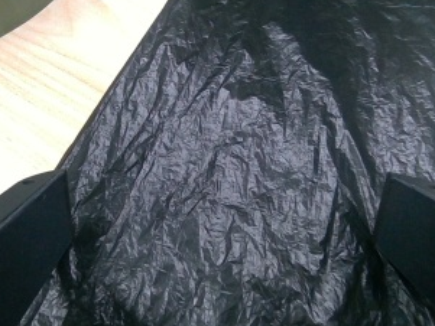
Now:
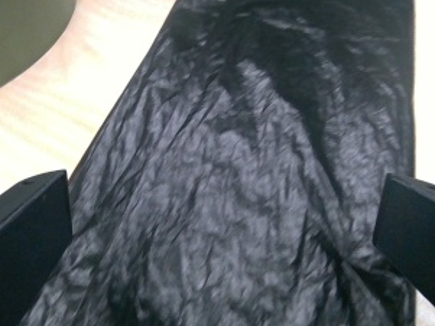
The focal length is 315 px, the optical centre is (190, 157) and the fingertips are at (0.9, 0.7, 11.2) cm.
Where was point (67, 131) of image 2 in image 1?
[71, 89]
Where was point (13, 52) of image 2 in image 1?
[14, 2]
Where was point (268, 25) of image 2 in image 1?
out of view
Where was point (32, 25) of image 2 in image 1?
out of view
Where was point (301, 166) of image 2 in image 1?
[331, 138]
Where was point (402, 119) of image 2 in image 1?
out of view
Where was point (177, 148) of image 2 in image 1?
[195, 112]
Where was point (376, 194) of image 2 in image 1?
[412, 172]
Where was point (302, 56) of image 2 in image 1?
[334, 21]
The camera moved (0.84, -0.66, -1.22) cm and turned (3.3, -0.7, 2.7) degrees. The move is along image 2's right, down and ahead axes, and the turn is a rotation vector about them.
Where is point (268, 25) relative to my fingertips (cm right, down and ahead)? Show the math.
In image 1: out of view, so can't triangulate
Depth ≈ 17.4 cm
Right of the camera = (x - centre x) · depth / focal length = (268 - 190) · 17.4 / 315 = 4.3 cm
Down from the camera = (y - centre y) · depth / focal length = (25 - 157) · 17.4 / 315 = -7.3 cm
Offset = (right, down, depth) - fingertips = (4.3, -7.3, 17.4) - (0.9, 0.7, 11.2) = (3.4, -8.0, 6.2) cm
Would closing now pinch that exact spot? no
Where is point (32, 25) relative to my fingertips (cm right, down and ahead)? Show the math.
In image 1: out of view, so can't triangulate
Depth ≈ 15.6 cm
Right of the camera = (x - centre x) · depth / focal length = (32 - 190) · 15.6 / 315 = -7.8 cm
Down from the camera = (y - centre y) · depth / focal length = (25 - 157) · 15.6 / 315 = -6.5 cm
Offset = (right, down, depth) - fingertips = (-7.8, -6.5, 15.6) - (0.9, 0.7, 11.2) = (-8.7, -7.2, 4.4) cm
Would closing now pinch that exact spot? no
